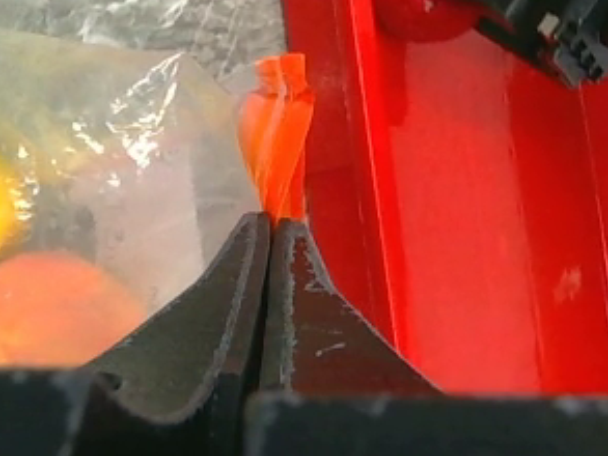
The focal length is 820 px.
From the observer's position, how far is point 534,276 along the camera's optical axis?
53.3 centimetres

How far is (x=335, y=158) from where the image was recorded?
1.293 feet

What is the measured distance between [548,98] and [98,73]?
1.069 ft

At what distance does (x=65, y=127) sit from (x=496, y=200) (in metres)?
0.280

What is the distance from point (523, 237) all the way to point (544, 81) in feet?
0.365

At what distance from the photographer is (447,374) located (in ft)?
1.579

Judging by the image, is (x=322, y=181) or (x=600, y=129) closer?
(x=322, y=181)

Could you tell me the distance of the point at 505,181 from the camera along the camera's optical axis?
0.519 metres

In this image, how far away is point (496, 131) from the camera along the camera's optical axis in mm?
518

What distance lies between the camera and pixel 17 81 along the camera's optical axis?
13.29 inches

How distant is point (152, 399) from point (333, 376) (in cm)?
1.8

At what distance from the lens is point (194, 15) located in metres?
0.393

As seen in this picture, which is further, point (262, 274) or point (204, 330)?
point (262, 274)

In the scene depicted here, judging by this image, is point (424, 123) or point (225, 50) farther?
point (424, 123)

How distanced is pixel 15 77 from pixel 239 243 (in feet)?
0.803

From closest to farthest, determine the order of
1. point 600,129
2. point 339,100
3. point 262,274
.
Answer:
point 262,274 → point 339,100 → point 600,129

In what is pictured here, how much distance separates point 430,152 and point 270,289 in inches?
15.06

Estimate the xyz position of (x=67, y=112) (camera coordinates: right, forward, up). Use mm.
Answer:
(-103, 351, 50)

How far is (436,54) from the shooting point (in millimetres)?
489

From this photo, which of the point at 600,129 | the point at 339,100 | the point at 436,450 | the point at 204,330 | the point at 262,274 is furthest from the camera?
the point at 600,129

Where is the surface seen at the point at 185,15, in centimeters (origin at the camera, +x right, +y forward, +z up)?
(-5.8, 39.1, 10.4)

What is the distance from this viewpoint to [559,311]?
0.546 meters

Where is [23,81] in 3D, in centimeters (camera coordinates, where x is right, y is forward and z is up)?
(-11.8, 33.9, 6.2)
